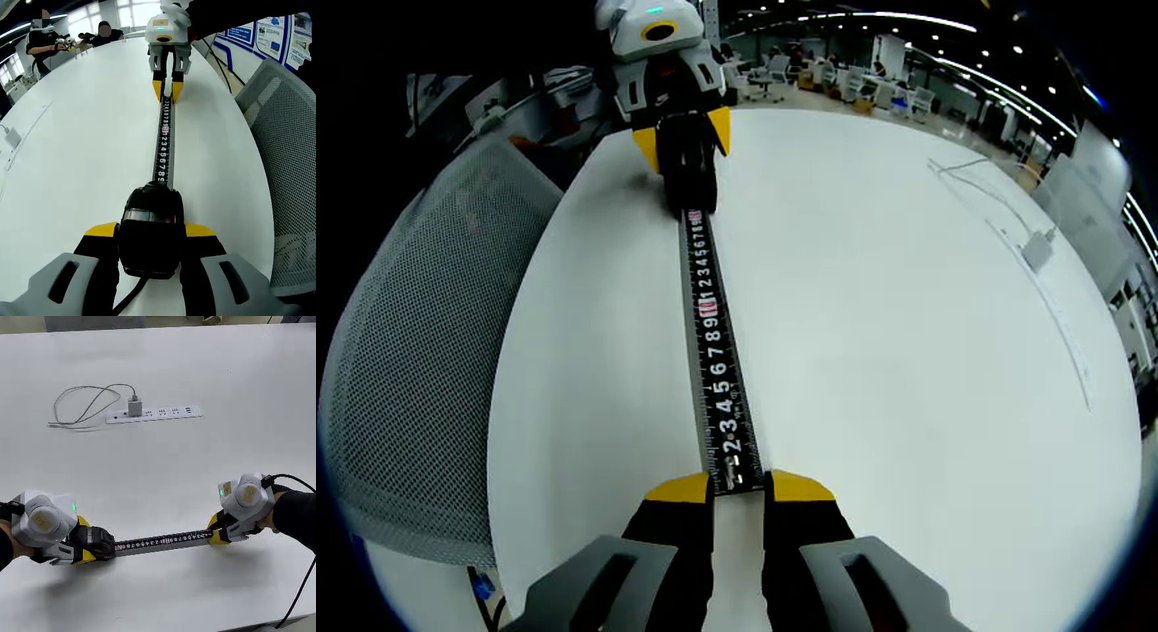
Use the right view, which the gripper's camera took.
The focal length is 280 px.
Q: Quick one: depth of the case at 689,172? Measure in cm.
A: Its depth is about 20 cm.
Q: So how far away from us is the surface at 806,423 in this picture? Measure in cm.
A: About 13 cm from the camera.
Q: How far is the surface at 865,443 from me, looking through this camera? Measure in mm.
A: It's about 128 mm away.
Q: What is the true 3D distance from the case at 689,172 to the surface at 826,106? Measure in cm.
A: Roughly 389 cm.
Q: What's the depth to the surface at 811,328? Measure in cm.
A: That's 16 cm.
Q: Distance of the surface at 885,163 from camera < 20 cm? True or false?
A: False
